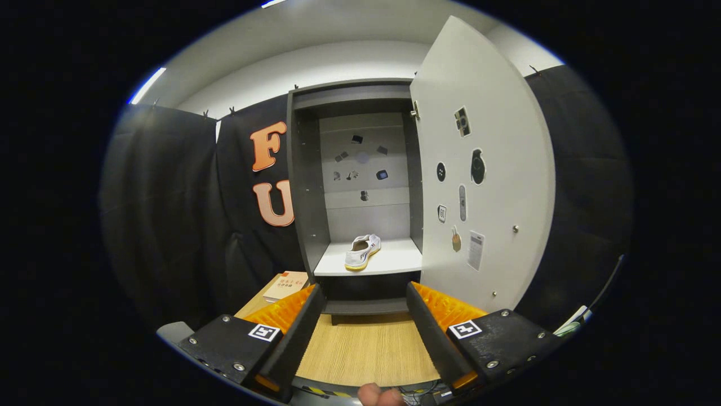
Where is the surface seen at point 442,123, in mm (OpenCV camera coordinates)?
(140, -183, 282)

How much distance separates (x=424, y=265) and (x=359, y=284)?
13.84 inches

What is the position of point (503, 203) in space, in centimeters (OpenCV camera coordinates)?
(15.1, -0.8, 16.1)

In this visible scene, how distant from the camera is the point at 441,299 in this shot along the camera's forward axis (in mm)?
112

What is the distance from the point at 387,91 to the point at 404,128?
0.934ft

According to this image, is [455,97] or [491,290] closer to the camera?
[491,290]

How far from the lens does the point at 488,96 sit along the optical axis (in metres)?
0.135

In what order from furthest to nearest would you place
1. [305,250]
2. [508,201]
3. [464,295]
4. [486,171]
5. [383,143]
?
[383,143] → [305,250] → [464,295] → [486,171] → [508,201]

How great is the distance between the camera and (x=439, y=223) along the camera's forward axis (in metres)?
0.368

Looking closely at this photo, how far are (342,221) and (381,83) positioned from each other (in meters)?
0.620

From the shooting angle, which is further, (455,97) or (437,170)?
(437,170)

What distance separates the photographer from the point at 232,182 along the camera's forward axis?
98.5cm

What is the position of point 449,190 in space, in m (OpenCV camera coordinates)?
(0.151, -0.042, 0.309)

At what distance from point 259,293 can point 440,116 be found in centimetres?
114.2

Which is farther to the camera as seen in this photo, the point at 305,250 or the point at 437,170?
the point at 305,250

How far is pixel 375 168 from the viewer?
2.447 feet

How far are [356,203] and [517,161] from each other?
66.9 centimetres

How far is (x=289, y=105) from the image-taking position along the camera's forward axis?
16.08 inches

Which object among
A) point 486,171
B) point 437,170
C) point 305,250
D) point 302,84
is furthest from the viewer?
point 302,84

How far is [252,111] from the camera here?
2.977 ft

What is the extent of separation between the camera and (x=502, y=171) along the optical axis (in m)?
0.155

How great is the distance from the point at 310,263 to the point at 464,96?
1.898 ft

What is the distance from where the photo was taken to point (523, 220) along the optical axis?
0.129m
